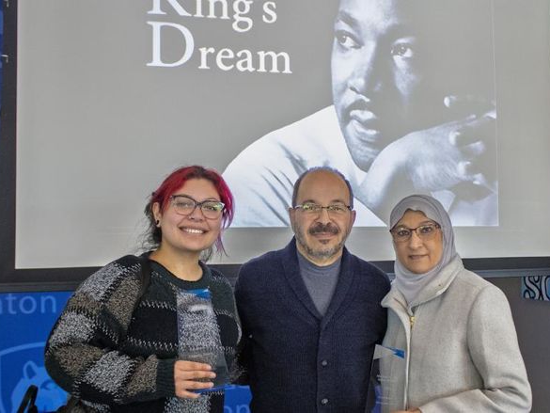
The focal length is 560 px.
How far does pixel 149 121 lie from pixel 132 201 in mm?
307

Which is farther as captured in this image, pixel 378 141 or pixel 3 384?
pixel 3 384

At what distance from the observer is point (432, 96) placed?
2.42m

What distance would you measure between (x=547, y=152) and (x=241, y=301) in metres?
1.67

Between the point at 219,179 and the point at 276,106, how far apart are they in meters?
0.86

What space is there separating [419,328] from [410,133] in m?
1.16

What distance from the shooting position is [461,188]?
2.40m

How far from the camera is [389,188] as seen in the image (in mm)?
2341

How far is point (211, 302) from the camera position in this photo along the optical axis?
53.0 inches

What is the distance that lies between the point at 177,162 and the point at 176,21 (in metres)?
0.54

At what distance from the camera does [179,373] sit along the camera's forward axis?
1183 mm

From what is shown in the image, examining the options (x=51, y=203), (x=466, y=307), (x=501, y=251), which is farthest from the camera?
(x=501, y=251)

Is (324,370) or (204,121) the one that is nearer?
(324,370)

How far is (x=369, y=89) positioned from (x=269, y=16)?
0.52 meters

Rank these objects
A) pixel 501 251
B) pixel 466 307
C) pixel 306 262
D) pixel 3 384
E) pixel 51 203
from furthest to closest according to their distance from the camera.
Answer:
pixel 3 384 → pixel 501 251 → pixel 51 203 → pixel 306 262 → pixel 466 307

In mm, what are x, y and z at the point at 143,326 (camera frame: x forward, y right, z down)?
(1280, -300, 275)

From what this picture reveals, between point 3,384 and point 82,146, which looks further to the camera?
point 3,384

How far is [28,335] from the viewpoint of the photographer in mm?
3243

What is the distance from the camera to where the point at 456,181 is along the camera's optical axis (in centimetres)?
240

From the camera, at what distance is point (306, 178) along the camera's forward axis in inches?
69.2

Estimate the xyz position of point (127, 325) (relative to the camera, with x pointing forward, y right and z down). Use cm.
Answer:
(126, -33, 27)

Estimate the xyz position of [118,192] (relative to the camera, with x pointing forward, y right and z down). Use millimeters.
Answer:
(2081, -577, -52)

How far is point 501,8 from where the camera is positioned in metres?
2.51
